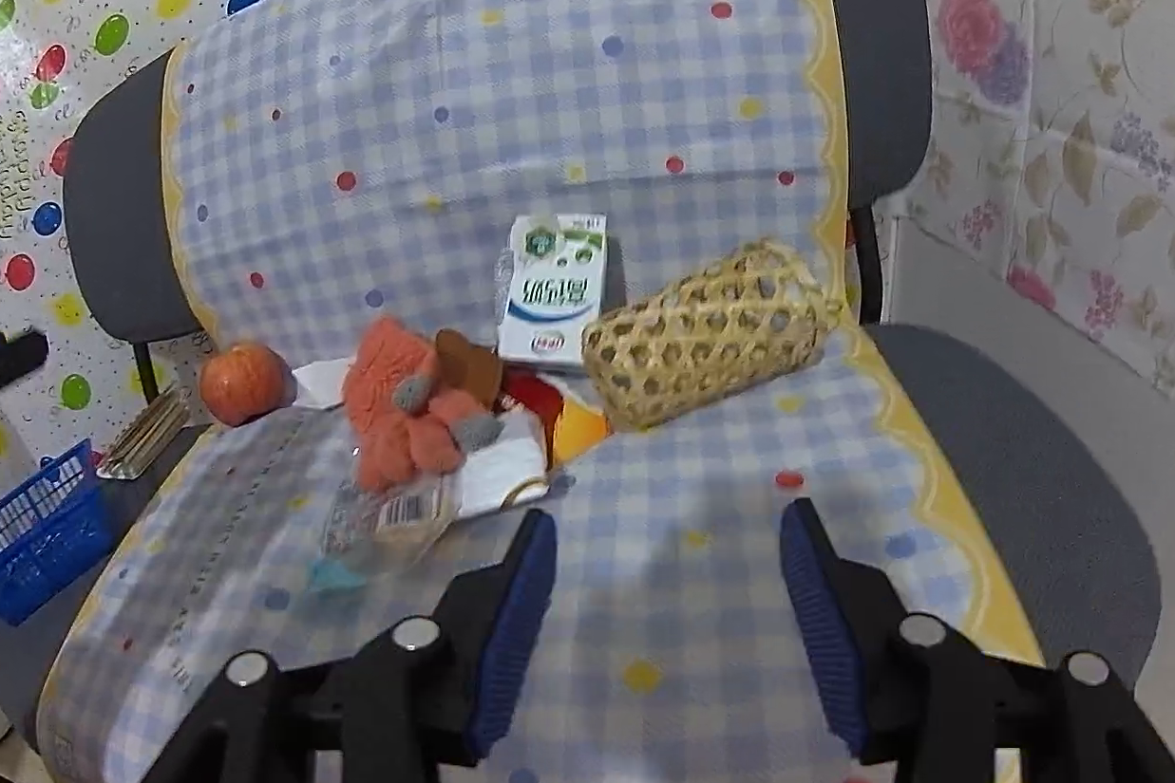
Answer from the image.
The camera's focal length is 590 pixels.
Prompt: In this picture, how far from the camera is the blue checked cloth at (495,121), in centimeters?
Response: 37.7 cm

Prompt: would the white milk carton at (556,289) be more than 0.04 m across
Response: Yes

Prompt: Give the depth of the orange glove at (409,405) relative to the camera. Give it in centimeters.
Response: 31.6 cm

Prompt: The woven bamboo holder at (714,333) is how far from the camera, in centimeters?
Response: 32.8 cm

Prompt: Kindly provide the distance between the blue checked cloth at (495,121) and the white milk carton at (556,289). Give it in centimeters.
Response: 13.3 cm

